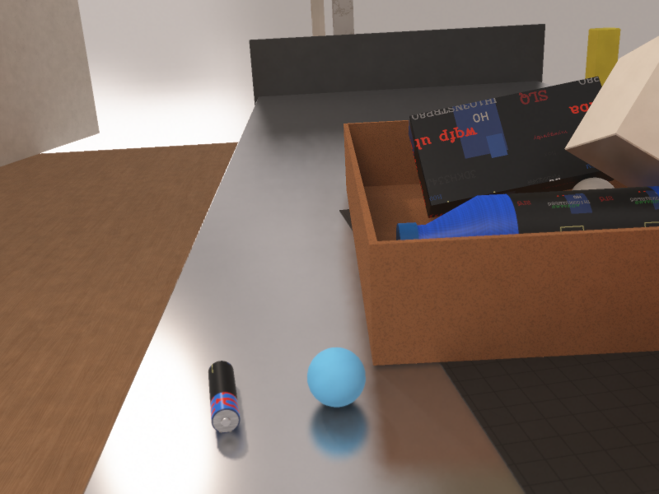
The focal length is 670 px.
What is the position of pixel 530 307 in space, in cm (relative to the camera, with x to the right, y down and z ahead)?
(11.4, 3.4, 38.0)

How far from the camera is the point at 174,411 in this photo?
0.359 metres

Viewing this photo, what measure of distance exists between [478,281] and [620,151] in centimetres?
17.0

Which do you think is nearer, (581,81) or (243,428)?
(243,428)

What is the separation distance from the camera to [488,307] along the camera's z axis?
0.380 metres

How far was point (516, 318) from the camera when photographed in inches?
15.05

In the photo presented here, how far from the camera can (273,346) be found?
1.384 ft

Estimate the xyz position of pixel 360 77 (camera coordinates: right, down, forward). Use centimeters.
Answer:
(7.5, -40.9, 162.2)

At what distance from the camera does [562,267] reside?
0.372 m

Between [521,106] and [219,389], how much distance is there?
0.401 metres

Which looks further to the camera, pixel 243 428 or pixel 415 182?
pixel 415 182

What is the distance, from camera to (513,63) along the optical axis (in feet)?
5.336

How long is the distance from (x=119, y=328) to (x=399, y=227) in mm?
1752

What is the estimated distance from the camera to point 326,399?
1.123ft

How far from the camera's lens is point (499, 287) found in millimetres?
376

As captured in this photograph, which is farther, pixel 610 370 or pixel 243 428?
pixel 610 370

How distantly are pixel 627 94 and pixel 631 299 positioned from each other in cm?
16.0

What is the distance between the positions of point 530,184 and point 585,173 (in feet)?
0.157

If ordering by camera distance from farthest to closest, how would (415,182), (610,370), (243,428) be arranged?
(415,182)
(610,370)
(243,428)

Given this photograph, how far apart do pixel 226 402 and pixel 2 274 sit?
2507 mm

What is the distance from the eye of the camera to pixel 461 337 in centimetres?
38.6

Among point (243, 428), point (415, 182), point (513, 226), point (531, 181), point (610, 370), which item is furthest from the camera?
point (415, 182)

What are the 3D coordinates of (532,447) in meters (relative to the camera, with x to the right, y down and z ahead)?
(0.095, 0.094, 0.313)
